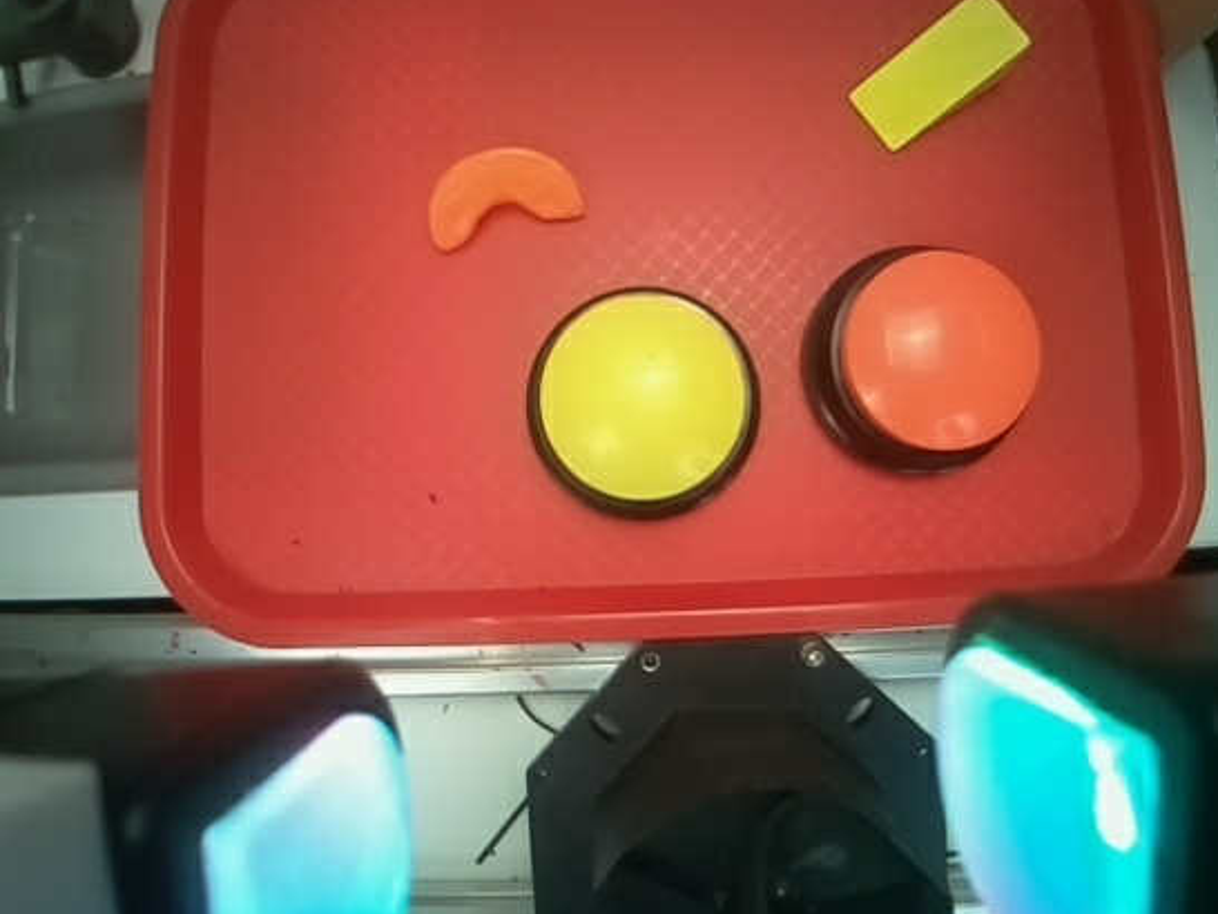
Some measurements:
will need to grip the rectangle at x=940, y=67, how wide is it about 1.3 inches
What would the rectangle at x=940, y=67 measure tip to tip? about 2.7 inches
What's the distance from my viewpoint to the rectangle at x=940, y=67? about 11.2 inches
